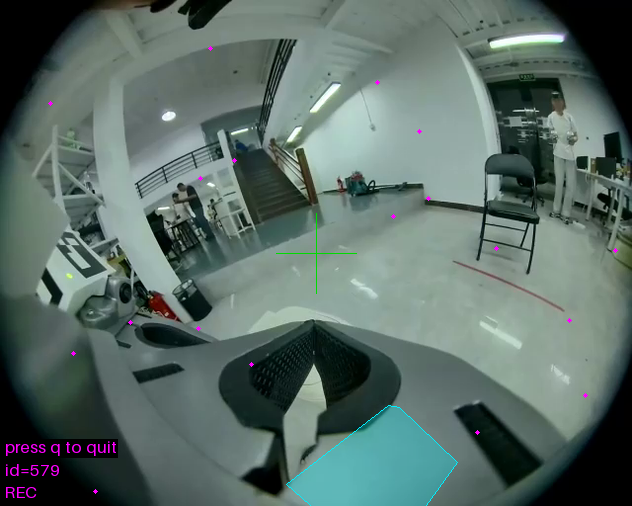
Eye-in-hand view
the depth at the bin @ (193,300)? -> approximately 101 centimeters
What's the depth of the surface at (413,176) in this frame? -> approximately 219 centimeters
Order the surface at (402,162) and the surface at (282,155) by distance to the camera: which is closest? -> the surface at (402,162)
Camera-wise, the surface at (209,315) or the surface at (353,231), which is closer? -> the surface at (209,315)
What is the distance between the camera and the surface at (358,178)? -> approximately 275 centimeters
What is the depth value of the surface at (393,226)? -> approximately 178 centimeters
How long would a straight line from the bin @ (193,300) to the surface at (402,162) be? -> approximately 352 centimeters
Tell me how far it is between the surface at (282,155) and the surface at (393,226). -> approximately 398 centimeters
